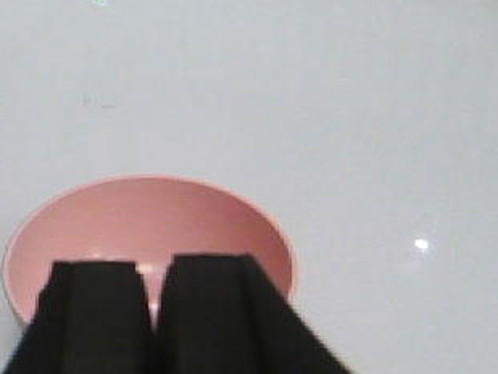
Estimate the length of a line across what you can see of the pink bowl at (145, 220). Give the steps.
True size ≈ 13.4 cm
Edge pixels: (7, 251), (286, 241)
Apparent size = sqrt((286 - 7)^2 + (251 - 241)^2) = 279 px
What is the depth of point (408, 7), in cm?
80.9
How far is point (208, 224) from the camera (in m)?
0.43
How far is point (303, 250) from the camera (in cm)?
46.5
